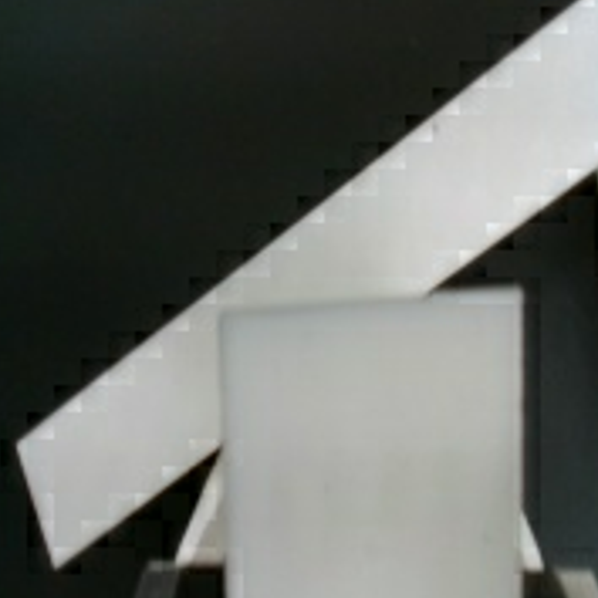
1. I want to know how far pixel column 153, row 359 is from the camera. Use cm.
13.1cm
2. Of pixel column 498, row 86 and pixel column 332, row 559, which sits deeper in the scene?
pixel column 498, row 86
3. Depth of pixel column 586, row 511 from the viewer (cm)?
15.0cm
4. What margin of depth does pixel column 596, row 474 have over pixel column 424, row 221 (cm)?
2.8cm
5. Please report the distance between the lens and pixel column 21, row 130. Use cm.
16.2cm
